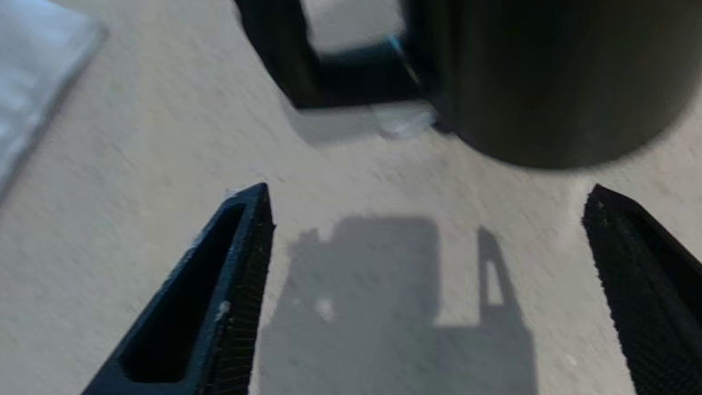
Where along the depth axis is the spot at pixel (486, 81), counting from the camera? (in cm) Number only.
22.5
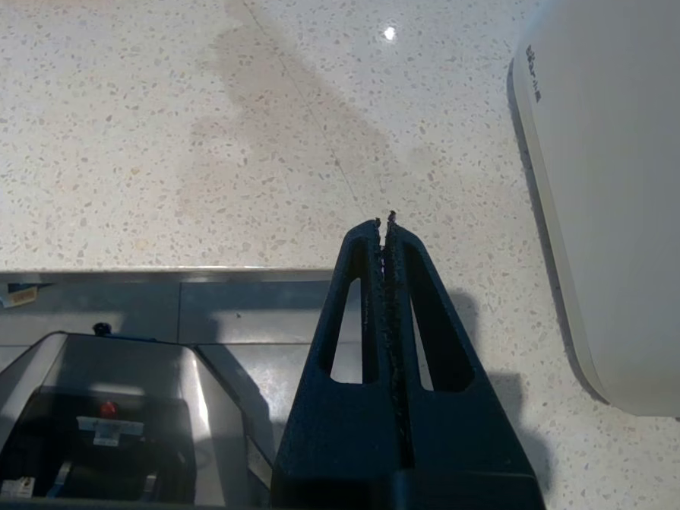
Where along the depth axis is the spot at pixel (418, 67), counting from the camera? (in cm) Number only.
31.9
